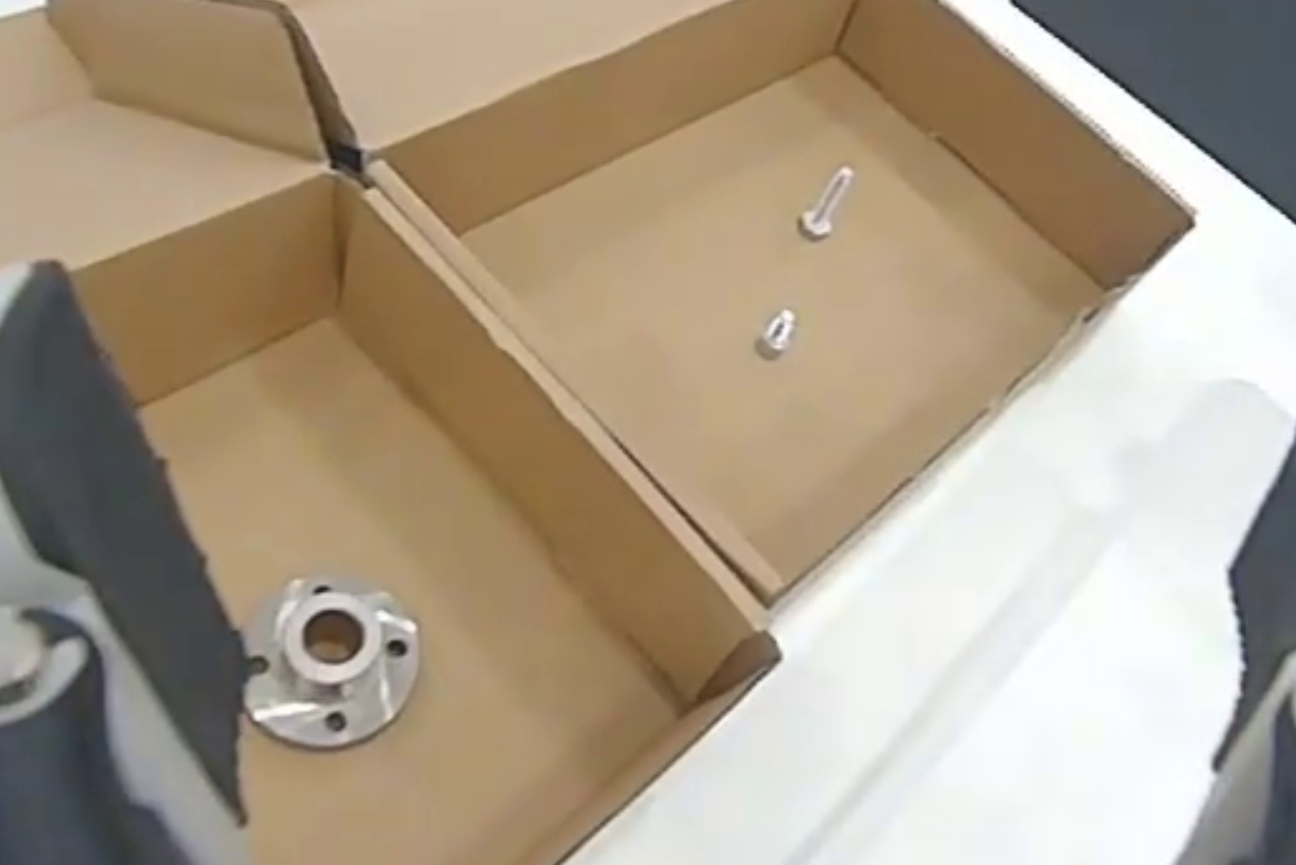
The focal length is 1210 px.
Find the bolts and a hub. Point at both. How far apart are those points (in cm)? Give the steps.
Bolts: pixel (825, 208), depth ≈ 56.6 cm
Hub: pixel (341, 664), depth ≈ 38.2 cm
Difference in the image plane ≈ 23.7 cm
Depth difference = 56.6 - 38.2 = 18.4 cm
Straight-line distance = sqrt(difference in the image plane^2 + depth difference^2) = sqrt(23.7^2 + 18.4^2) = 30.0 cm
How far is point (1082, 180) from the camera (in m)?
0.594
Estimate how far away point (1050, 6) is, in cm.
137.9
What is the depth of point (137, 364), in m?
0.406
